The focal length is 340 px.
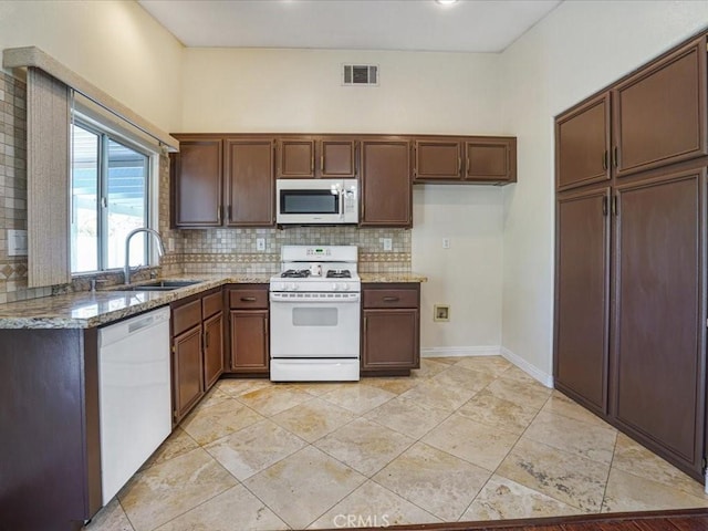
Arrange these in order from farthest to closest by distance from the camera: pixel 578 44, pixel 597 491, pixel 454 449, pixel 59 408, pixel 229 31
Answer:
pixel 229 31 > pixel 578 44 > pixel 454 449 > pixel 597 491 > pixel 59 408

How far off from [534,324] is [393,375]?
4.39 ft

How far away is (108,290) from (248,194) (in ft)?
4.54

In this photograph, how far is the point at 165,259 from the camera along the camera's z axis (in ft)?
10.0

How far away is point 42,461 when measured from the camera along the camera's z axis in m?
1.33

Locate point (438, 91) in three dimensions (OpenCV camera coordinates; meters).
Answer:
(0.86, -1.77, 3.42)

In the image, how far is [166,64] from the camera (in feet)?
9.93

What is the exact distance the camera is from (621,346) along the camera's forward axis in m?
2.12

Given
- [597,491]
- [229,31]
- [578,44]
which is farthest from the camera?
[229,31]

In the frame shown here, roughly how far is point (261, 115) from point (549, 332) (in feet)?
10.9

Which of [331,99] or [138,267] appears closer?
[138,267]

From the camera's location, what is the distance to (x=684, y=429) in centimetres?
172

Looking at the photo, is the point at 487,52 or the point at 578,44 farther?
the point at 487,52

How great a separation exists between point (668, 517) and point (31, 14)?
3848mm

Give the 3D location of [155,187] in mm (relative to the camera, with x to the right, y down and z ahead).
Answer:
(-1720, -676, 2912)

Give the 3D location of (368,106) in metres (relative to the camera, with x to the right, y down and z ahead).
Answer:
(0.15, -1.60, 3.39)

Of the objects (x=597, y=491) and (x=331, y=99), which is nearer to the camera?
(x=597, y=491)

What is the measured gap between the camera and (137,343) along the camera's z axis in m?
1.64

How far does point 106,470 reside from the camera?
1.42m

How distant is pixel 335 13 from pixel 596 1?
1895 mm

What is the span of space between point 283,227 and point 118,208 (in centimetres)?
133

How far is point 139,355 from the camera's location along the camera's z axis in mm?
1659

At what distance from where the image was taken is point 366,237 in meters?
3.44
